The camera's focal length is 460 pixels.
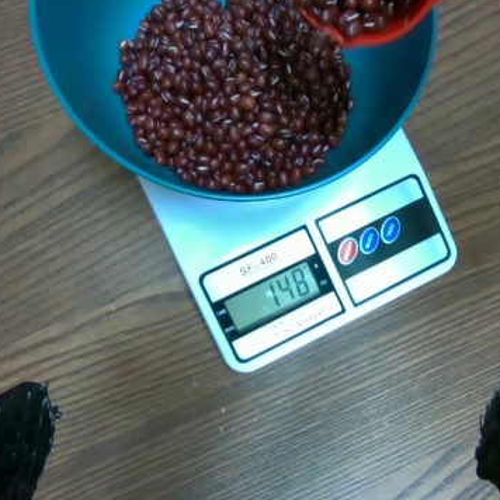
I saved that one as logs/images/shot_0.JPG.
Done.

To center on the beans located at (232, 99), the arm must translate left.
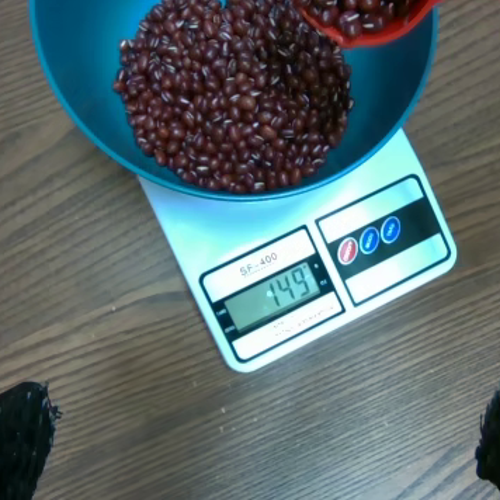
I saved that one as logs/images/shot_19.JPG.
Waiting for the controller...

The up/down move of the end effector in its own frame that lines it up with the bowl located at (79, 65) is 5.7 cm up.
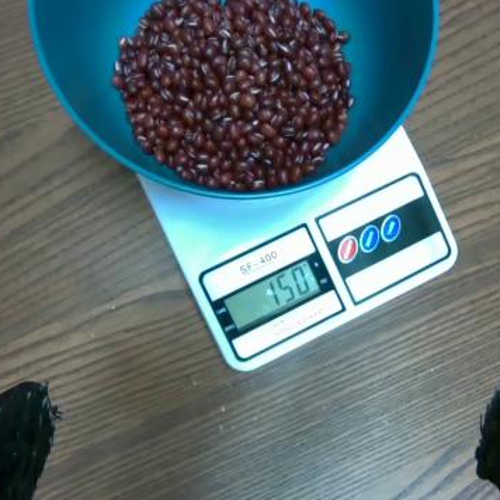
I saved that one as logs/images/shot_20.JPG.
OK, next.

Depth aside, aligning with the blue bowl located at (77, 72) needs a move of 8.7 cm to the left and 5.4 cm up.
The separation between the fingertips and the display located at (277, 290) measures 16.5 cm.
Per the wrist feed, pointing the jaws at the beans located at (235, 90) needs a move up.
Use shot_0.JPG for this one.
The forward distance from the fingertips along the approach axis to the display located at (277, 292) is 15.3 cm.
